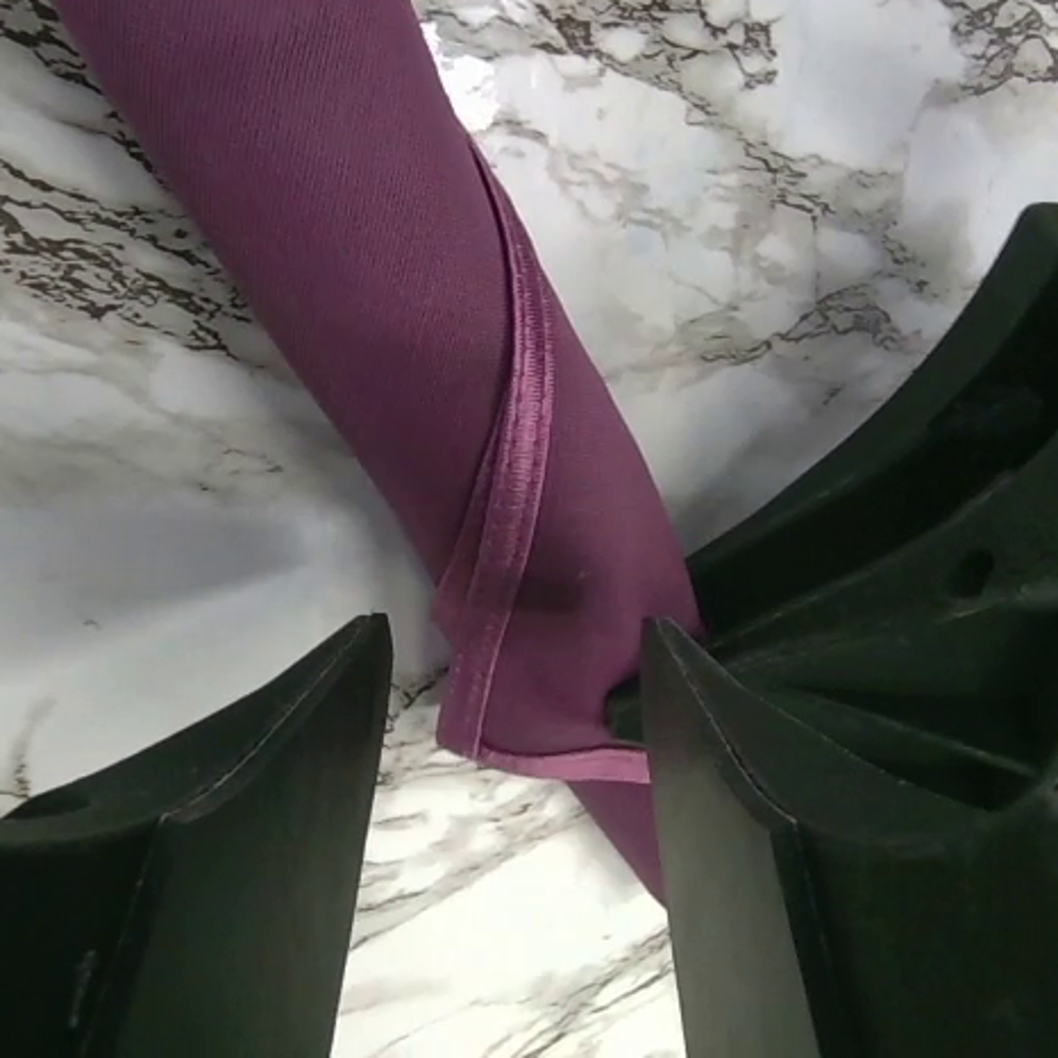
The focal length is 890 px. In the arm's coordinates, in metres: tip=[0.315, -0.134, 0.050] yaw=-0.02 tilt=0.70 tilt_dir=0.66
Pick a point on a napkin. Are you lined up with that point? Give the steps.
Napkin: pixel (341, 241)
Spot straight below the gripper: (486, 612)
Offset right in the image ≈ -0.017 m
Offset up in the image ≈ 0.064 m
Image right, in the arm's axes = (cos(yaw), sin(yaw)) = (cos(-0.02), sin(-0.02)) = (1.000, -0.020)
Image up, in the arm's axes = (-sin(yaw), cos(yaw)) = (0.020, 1.000)
Move = offset right × image right + offset up × image up = -0.017 × (1.000, -0.020) + 0.064 × (0.020, 1.000) = (-0.016, 0.064) m
Target = tip + move = (0.315, -0.134) + (-0.016, 0.064) = (0.299, -0.070) m
Distance to move = √((-0.016)² + 0.064²) = 0.066 m
Lined up (within 0.02 m)? 0.066 ≥ 0.02, so no
